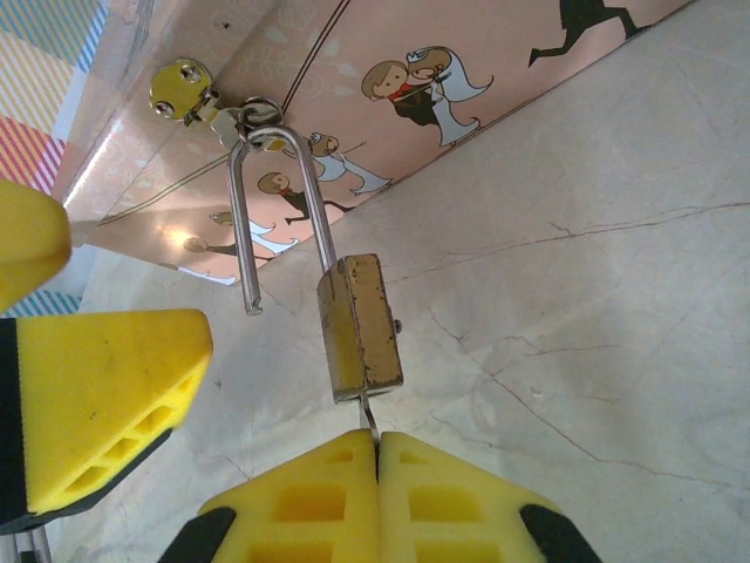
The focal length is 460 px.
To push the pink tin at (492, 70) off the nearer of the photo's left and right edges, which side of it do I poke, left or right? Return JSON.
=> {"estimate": "left"}
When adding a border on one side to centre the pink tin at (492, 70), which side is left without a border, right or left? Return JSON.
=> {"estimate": "left"}
